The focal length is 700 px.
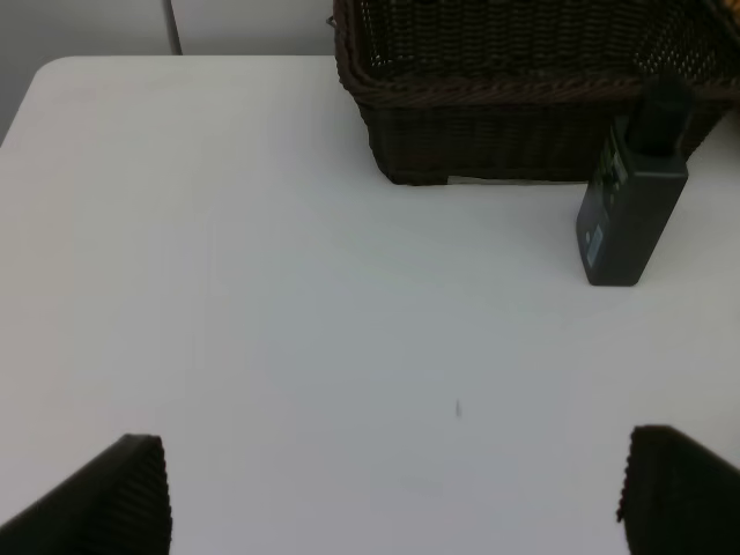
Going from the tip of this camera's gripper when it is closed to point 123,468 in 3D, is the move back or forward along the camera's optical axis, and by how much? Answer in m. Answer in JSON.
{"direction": "back", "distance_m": 0.020}

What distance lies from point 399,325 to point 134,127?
0.288 m

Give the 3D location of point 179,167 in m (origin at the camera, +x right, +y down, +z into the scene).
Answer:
(-0.152, -0.089, 0.546)

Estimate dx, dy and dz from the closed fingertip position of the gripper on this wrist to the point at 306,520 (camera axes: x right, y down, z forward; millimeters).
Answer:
(-40, 95, 247)

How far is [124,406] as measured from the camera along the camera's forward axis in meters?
0.412

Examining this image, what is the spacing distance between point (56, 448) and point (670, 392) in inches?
14.08

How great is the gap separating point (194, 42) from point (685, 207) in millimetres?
462

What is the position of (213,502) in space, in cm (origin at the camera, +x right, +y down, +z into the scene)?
(-8.6, 11.7, 37.6)

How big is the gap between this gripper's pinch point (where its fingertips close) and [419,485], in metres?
0.273

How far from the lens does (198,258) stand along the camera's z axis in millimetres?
486

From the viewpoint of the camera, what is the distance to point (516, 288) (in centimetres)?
47.6

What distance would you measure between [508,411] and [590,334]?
0.270ft

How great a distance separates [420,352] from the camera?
441 millimetres

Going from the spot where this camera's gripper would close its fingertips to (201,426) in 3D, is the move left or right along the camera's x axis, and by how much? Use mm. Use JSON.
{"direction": "left", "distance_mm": 103}

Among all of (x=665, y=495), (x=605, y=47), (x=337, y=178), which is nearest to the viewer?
(x=665, y=495)

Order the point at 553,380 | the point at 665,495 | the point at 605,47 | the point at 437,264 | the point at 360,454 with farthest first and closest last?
the point at 605,47
the point at 437,264
the point at 553,380
the point at 360,454
the point at 665,495

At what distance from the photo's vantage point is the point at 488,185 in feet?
1.776

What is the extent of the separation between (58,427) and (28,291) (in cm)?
10.9

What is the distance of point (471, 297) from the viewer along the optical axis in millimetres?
470

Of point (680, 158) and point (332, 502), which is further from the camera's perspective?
point (680, 158)

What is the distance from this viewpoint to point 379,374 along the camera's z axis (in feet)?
1.409

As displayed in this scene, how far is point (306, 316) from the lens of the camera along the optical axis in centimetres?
45.7

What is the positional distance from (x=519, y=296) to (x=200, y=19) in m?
0.405

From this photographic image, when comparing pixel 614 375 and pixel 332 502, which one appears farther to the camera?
pixel 614 375

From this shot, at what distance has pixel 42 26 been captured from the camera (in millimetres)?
659

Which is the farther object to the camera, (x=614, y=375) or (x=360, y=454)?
(x=614, y=375)

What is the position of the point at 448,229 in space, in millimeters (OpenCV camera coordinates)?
(53, -38, 510)
